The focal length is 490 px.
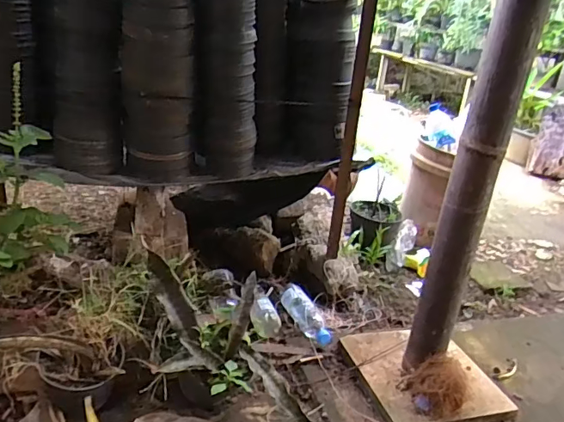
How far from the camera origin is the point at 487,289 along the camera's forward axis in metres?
1.624

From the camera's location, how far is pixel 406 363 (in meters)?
1.133

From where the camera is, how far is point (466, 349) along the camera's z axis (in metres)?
1.341

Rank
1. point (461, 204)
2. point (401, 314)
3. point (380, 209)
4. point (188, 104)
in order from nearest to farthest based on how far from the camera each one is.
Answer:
point (461, 204), point (188, 104), point (401, 314), point (380, 209)

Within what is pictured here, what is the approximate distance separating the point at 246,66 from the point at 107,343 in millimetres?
688

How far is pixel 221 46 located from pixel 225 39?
21 mm

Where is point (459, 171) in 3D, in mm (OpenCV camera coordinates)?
(335, -75, 932)

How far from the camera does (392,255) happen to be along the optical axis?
1674 mm

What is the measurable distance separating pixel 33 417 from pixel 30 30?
855 mm

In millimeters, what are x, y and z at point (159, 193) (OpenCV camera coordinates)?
(-339, -48, 1365)

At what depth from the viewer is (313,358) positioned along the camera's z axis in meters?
1.175

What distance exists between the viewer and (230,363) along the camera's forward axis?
0.968m

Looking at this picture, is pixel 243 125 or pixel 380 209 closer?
pixel 243 125

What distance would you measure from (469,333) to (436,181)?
58.1cm

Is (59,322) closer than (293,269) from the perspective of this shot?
Yes

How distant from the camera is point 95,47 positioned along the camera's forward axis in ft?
3.734

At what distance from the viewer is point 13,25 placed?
1.146m

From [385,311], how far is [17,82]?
1100mm

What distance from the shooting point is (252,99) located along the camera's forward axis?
47.51 inches

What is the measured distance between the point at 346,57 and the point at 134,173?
62.2 centimetres

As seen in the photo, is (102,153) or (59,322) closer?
(59,322)

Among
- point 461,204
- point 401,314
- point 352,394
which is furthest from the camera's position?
point 401,314

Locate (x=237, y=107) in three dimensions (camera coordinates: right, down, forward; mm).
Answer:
(-108, -252, 1206)
